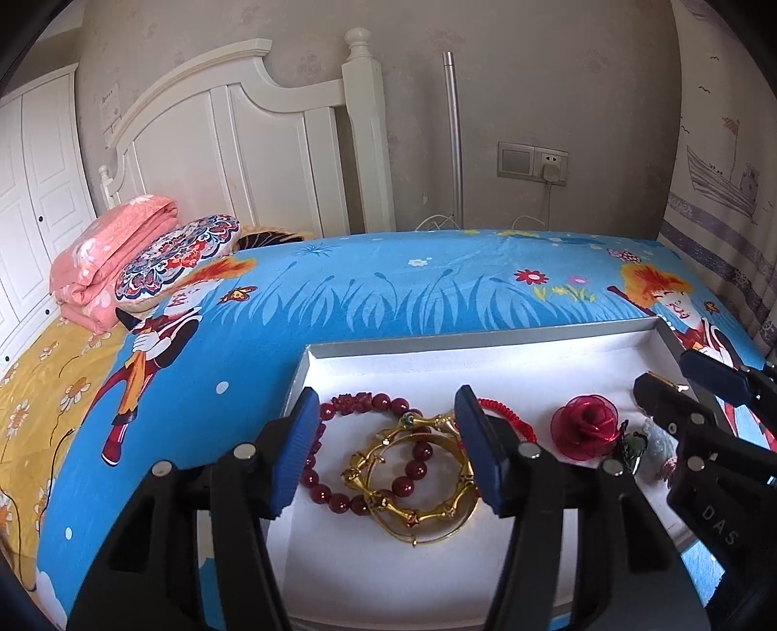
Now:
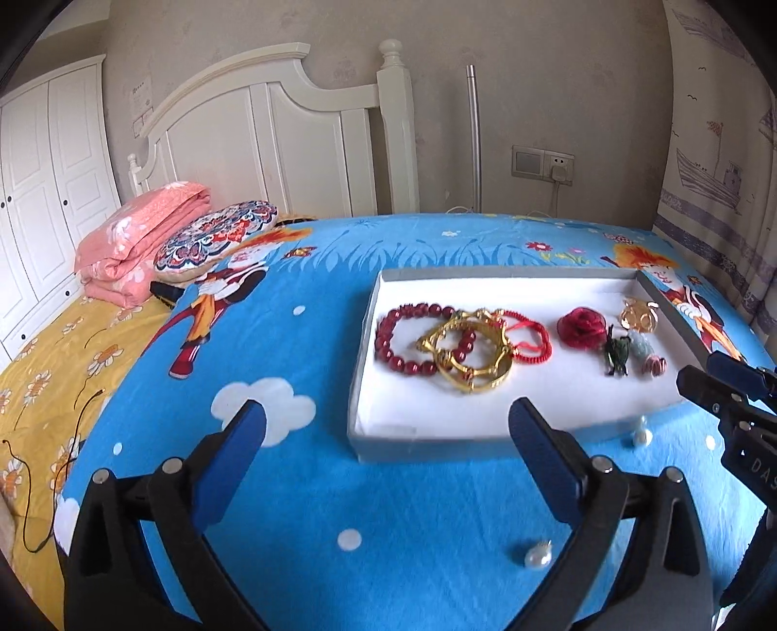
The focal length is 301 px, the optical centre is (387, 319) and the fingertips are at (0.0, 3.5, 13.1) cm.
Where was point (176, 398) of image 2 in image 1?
[108, 491]
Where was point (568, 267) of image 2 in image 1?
[568, 321]
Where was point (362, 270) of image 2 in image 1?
[302, 323]
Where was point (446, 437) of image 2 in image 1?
out of view
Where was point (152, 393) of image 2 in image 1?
[89, 477]
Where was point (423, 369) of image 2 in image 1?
[353, 507]
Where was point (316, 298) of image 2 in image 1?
[242, 369]
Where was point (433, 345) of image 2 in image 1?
[365, 480]
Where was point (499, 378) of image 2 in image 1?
[458, 522]
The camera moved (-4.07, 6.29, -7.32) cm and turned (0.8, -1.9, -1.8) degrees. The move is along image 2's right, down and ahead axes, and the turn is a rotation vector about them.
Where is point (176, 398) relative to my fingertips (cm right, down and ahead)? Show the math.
Same point in image 1: (108, 491)
Lens distortion: too large to triangulate
Depth ≈ 20.6 cm
Right of the camera ≈ -18.3 cm
Down from the camera ≈ 6.9 cm
From the fingertips = (right, down, depth) - fingertips = (-18.3, 6.9, 20.6) - (0.0, 3.5, 13.1) = (-18.3, 3.4, 7.5) cm
Would the fingertips close on that exact spot? no
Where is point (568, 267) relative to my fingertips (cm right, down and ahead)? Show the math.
Same point in image 1: (568, 321)
Lens distortion: too large to triangulate
Depth ≈ 25.3 cm
Right of the camera ≈ 17.8 cm
Down from the camera ≈ -5.1 cm
From the fingertips = (right, down, depth) - fingertips = (17.8, -5.1, 25.3) - (0.0, 3.5, 13.1) = (17.8, -8.6, 12.2) cm
Would the fingertips close on that exact spot? no
